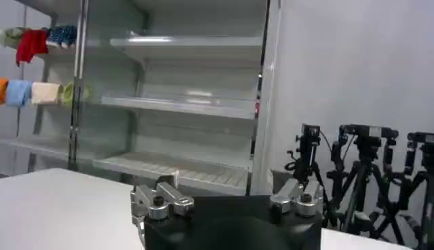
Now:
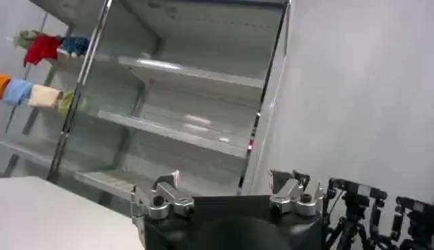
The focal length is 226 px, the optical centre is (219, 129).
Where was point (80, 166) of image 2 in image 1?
[95, 154]
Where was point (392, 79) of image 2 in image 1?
[397, 13]
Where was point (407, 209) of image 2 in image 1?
[419, 143]
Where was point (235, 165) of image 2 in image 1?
[245, 129]
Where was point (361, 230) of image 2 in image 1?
[374, 170]
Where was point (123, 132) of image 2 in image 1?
[129, 116]
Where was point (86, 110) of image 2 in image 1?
[89, 99]
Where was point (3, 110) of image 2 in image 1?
[9, 112]
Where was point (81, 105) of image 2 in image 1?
[83, 95]
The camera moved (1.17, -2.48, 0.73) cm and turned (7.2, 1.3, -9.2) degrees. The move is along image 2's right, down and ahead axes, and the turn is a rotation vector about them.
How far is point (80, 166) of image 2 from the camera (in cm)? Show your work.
In image 1: (95, 154)
Lens distortion: small
With the camera's turn undone = (95, 154) rotated by (-7.2, -1.3, 9.2) degrees = (81, 162)
Disparity in y = 162 - 166 = -4 px, too small to triangulate
Estimated depth ~ 129.0 cm
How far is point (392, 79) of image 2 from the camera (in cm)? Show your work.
In image 1: (397, 13)
Lens distortion: small
With the camera's turn undone = (397, 13) rotated by (-7.2, -1.3, 9.2) degrees = (394, 75)
Disparity in y = 75 - 79 = -4 px, too small to triangulate
Estimated depth ~ 141.1 cm
